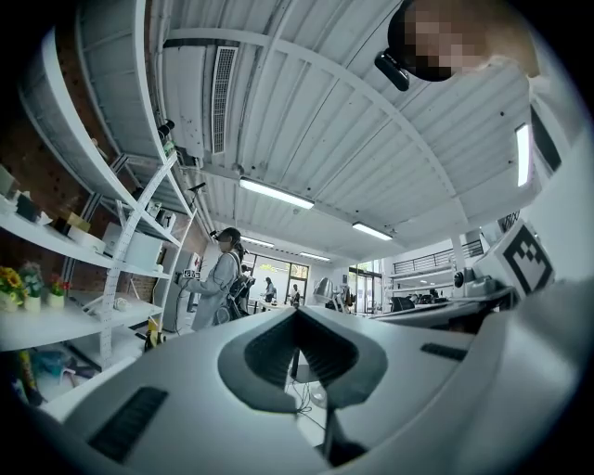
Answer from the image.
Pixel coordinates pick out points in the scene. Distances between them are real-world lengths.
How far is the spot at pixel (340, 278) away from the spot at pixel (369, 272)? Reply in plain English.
The Euclidean distance from the spot at pixel (340, 278) to the spot at pixel (369, 272) measures 3.9 ft.
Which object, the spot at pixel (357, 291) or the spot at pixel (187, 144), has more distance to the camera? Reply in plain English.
From the camera's viewpoint, the farther of the spot at pixel (357, 291) and the spot at pixel (187, 144) is the spot at pixel (357, 291).
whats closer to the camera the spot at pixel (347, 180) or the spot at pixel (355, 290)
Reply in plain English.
For the spot at pixel (347, 180) versus the spot at pixel (355, 290), closer to the camera is the spot at pixel (347, 180).
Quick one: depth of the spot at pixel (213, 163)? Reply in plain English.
Seen from the camera, the spot at pixel (213, 163) lies at a depth of 6.8 ft.
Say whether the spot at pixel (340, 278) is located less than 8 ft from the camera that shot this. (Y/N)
N
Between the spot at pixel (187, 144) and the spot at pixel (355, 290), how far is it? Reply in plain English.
Straight-line distance, the spot at pixel (355, 290) to the spot at pixel (187, 144): 19.0 ft.
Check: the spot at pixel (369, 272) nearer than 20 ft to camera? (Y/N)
Y
